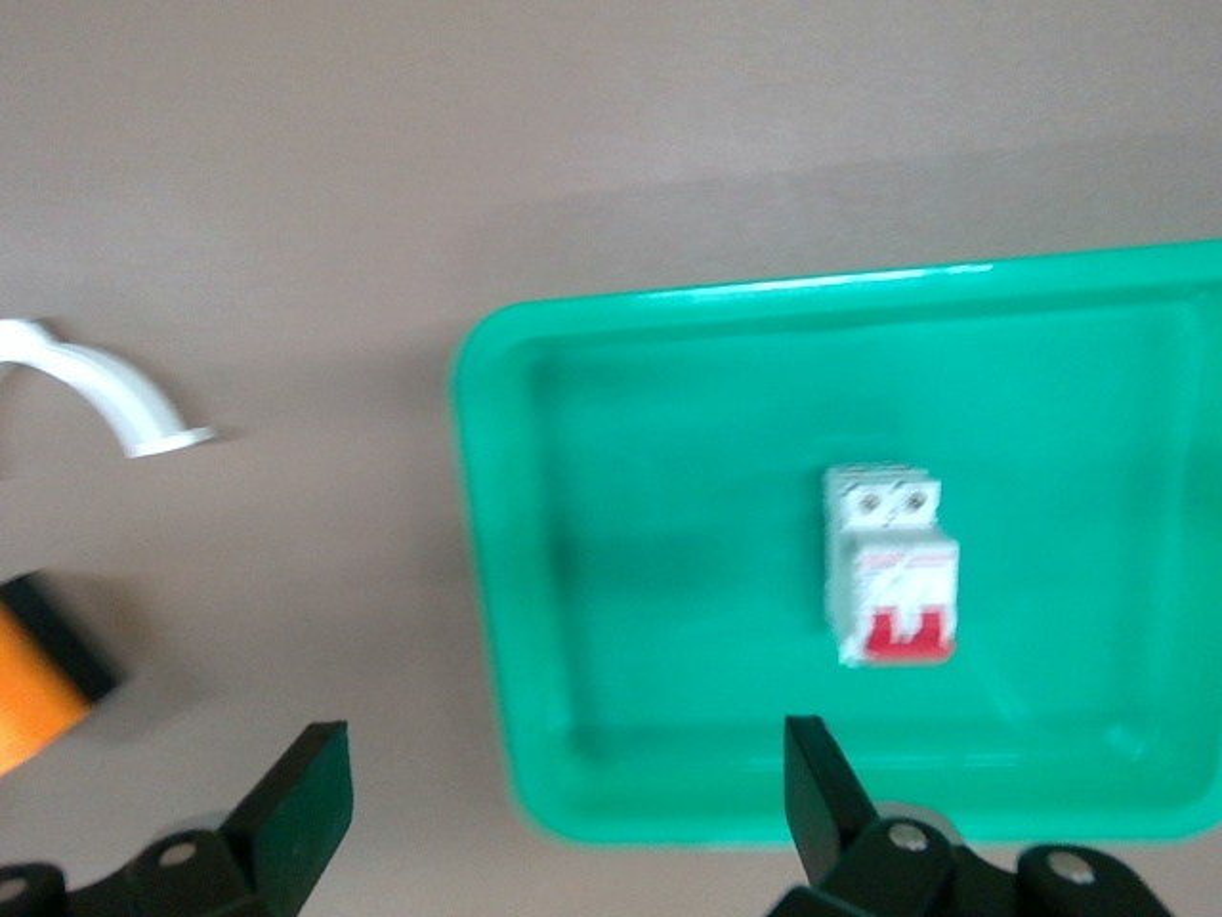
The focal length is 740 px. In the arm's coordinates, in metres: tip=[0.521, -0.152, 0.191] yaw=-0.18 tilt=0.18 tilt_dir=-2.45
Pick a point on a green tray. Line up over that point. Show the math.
Green tray: at (652, 438)
Going straight down, the gripper lands at: (634, 491)
Offset right in the picture: about 0.009 m
Offset up in the picture: about 0.025 m
Picture right, in the arm's axes = (cos(yaw), sin(yaw)) = (cos(-0.18), sin(-0.18)) = (0.984, -0.179)
Picture up, in the arm's axes = (-sin(yaw), cos(yaw)) = (0.179, 0.984)
Move = offset right * picture right + offset up * picture up = 0.009 * (0.984, -0.179) + 0.025 * (0.179, 0.984) = (0.013, 0.023) m
Target = tip + move = (0.521, -0.152) + (0.013, 0.023) = (0.534, -0.129) m
Length of the move = sqrt(0.013^2 + 0.023^2) = 0.026 m
Lined up before moving (within 0.02 m)? 0.026 >= 0.02, so no
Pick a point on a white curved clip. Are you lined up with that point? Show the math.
White curved clip: at (146, 425)
Going straight down, the gripper lands at: (634, 491)
Offset right in the picture: about -0.222 m
Offset up in the picture: about 0.033 m
Picture right, in the arm's axes = (cos(yaw), sin(yaw)) = (cos(-0.18), sin(-0.18)) = (0.984, -0.179)
Picture up, in the arm's axes = (-sin(yaw), cos(yaw)) = (0.179, 0.984)
Move = offset right * picture right + offset up * picture up = -0.222 * (0.984, -0.179) + 0.033 * (0.179, 0.984) = (-0.213, 0.072) m
Target = tip + move = (0.521, -0.152) + (-0.213, 0.072) = (0.308, -0.080) m
Length of the move = sqrt((-0.213)^2 + 0.072^2) = 0.225 m
Lined up (within 0.02 m)? 0.225 >= 0.02, so no
